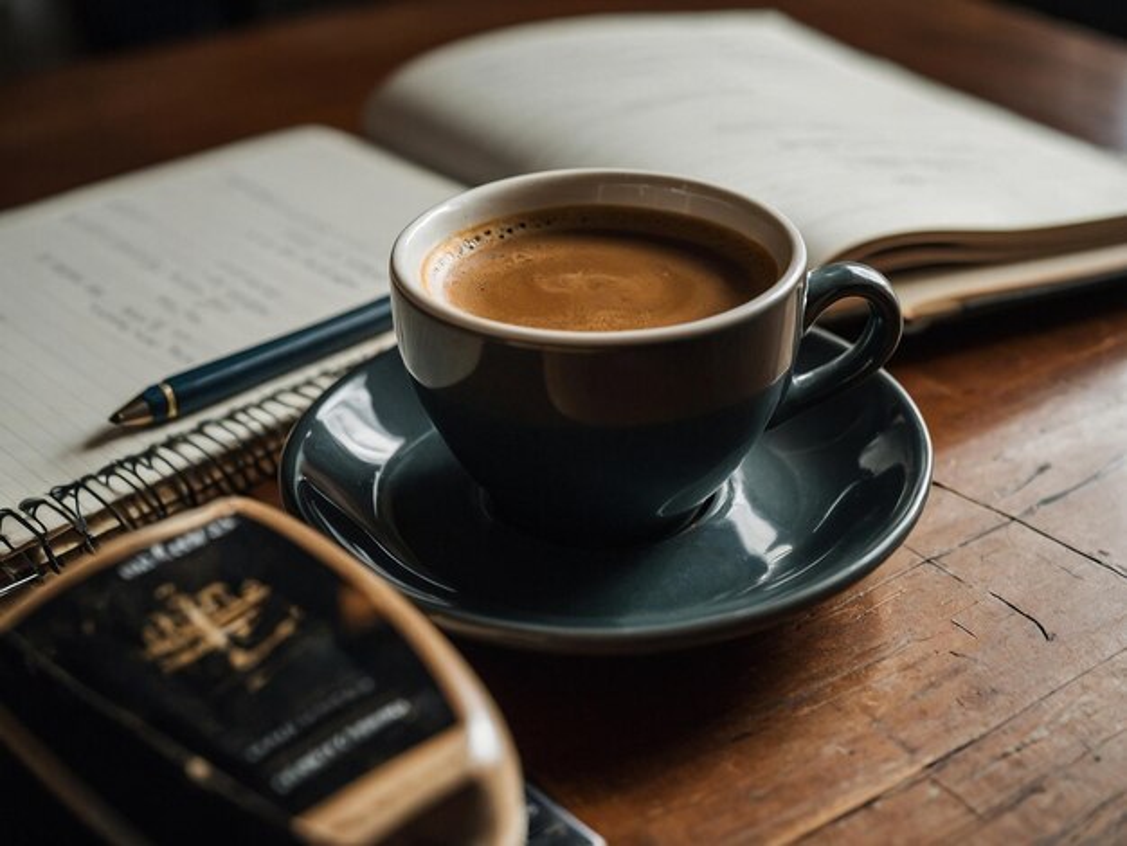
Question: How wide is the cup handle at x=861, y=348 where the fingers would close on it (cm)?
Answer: 2.1 centimeters.

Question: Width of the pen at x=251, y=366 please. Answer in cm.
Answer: 0.9 centimeters.

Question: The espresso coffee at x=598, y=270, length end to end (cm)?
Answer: 7.9 centimeters.

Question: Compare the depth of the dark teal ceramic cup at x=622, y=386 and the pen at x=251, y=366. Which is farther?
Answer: The pen.

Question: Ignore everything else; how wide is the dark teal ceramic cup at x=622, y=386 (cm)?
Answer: 10.2 centimeters.

